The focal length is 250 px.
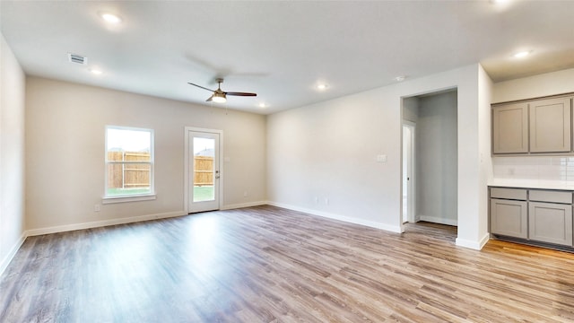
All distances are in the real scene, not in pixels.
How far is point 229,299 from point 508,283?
113 inches

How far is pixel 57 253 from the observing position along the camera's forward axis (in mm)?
3494

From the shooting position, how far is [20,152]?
12.8ft

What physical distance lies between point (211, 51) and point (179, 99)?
2887 millimetres

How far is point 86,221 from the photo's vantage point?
483cm

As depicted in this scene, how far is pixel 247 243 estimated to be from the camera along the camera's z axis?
3.94 metres

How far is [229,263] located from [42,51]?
3.72 meters

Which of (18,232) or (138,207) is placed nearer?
(18,232)

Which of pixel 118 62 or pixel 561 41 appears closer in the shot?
pixel 561 41

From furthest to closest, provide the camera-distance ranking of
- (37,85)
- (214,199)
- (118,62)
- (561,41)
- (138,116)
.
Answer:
(214,199)
(138,116)
(37,85)
(118,62)
(561,41)

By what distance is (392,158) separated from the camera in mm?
4621

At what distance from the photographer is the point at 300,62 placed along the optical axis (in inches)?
143

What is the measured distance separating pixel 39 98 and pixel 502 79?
8029mm

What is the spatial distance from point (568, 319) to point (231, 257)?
10.8 ft

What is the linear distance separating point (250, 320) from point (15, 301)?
2213mm

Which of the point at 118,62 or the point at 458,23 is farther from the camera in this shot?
the point at 118,62

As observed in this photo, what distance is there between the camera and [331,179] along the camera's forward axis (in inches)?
226

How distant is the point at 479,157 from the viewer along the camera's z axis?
144 inches

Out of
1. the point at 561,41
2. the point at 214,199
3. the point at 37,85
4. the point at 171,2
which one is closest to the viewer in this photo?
the point at 171,2

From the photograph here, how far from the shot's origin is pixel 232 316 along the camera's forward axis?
2.10m

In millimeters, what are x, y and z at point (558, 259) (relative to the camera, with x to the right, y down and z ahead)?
(3540, 1281, 3273)

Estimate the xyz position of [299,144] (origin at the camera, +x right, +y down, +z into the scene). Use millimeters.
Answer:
(317, -457, 6562)

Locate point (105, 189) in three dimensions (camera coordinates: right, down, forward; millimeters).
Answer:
(-3653, 568, 5047)
